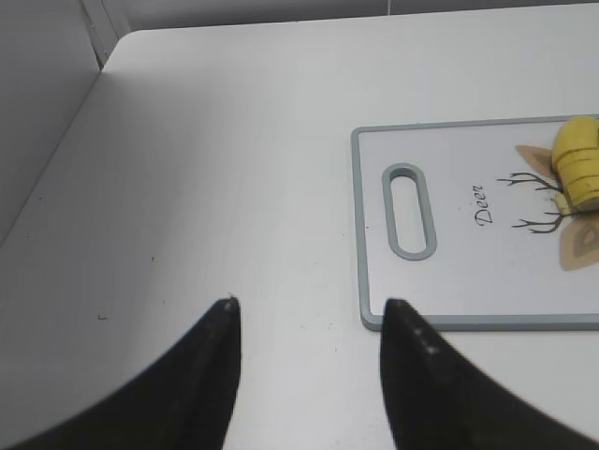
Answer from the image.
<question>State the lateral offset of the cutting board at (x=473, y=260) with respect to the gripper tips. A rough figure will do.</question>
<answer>That's 14cm to the right.</answer>
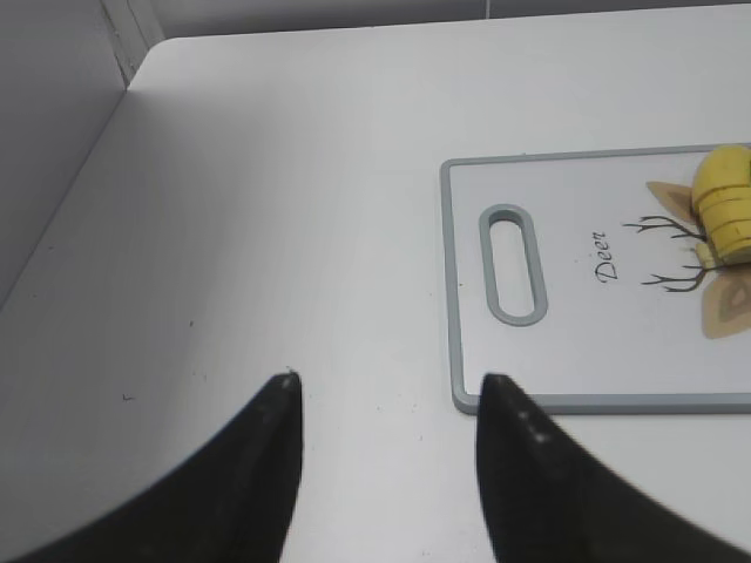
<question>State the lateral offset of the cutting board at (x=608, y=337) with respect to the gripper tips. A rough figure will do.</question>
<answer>That's 14cm to the right.</answer>
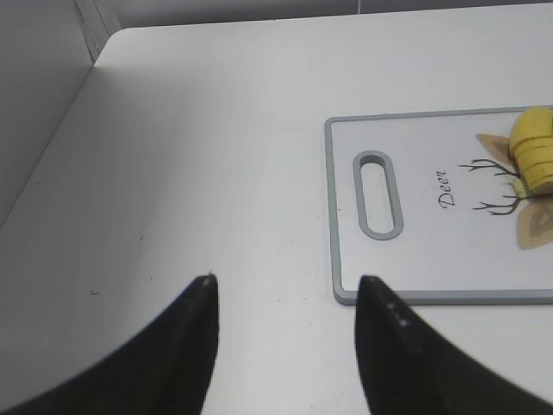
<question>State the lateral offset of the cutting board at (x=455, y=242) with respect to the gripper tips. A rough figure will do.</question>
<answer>That's 15cm to the right.</answer>
